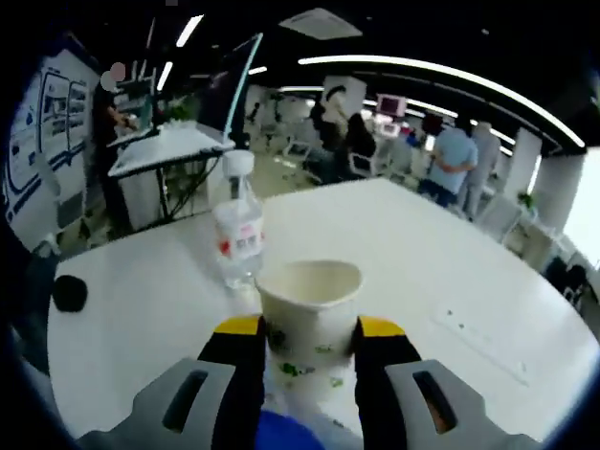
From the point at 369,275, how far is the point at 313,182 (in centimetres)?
270.3

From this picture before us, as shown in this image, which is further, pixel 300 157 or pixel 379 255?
pixel 300 157

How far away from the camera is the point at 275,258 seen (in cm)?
33.0

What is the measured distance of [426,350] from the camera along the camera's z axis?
19.6 centimetres

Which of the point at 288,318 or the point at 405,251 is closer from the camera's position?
the point at 288,318

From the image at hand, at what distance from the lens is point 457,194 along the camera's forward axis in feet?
5.771

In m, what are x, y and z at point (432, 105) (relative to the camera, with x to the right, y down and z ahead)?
(3.233, -2.986, 3.570)

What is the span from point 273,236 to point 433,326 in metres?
0.325

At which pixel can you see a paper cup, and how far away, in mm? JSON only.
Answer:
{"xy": [308, 305], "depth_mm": 74}

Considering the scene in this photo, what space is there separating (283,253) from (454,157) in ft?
6.982

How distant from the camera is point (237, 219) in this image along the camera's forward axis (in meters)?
0.203

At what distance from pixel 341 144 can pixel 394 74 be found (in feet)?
10.882

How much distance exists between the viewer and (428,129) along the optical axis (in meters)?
2.360

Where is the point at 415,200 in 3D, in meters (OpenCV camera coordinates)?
(0.459, -0.099, 0.707)

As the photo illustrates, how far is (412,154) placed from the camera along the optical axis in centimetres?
262.9

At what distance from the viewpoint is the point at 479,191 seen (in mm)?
1566

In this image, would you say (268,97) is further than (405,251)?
Yes

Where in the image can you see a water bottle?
[237,235]

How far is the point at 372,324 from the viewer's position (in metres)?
0.089
